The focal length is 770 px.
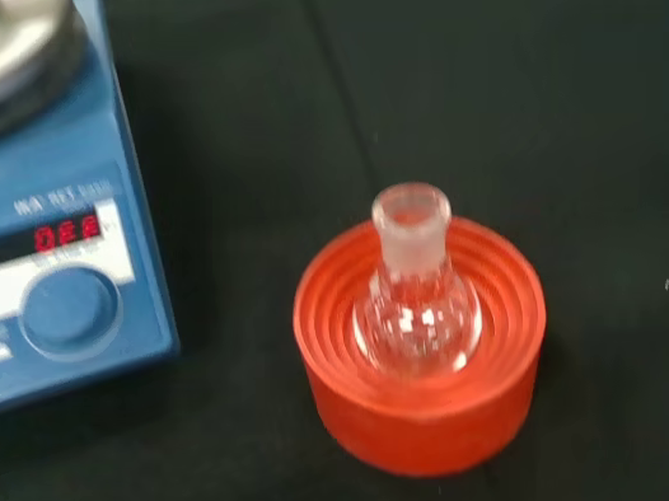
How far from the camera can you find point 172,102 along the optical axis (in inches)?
18.44

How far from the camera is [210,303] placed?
0.37 metres

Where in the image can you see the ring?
(420, 439)

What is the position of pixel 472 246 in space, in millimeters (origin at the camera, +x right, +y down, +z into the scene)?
(56, -2, 315)

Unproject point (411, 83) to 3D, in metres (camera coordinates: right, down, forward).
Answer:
(0.045, -0.098, 0.456)

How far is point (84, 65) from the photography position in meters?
0.40

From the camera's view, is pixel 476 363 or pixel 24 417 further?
pixel 24 417

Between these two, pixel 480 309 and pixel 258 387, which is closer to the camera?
pixel 480 309

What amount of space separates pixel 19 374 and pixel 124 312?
0.155 ft

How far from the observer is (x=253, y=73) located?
478 millimetres

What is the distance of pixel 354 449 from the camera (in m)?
0.30

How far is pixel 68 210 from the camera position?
1.144 feet

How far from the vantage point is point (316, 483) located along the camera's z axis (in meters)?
0.30

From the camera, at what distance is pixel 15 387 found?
0.32 meters

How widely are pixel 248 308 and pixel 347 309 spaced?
0.226 ft

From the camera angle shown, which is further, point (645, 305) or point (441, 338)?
point (645, 305)

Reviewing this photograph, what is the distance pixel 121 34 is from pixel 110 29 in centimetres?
1.1

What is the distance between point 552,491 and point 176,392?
0.16 m
